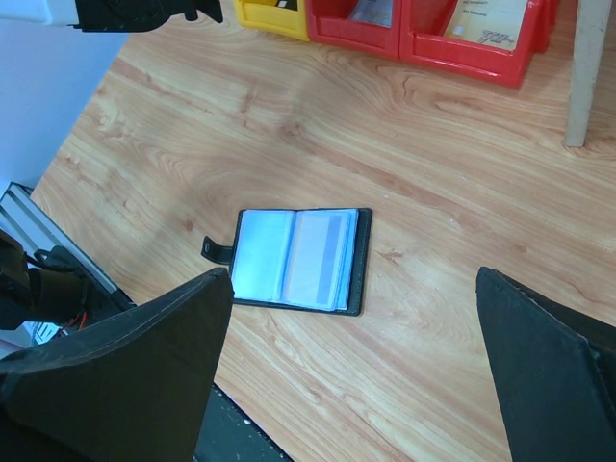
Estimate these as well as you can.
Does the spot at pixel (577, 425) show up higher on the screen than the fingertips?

No.

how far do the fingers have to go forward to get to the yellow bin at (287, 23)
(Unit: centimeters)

About 39.9 cm.

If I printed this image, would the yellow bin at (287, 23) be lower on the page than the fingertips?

No.

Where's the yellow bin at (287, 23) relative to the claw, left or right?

The answer is left.

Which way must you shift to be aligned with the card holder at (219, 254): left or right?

left

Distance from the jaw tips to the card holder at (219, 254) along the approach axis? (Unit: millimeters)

186 mm or so.

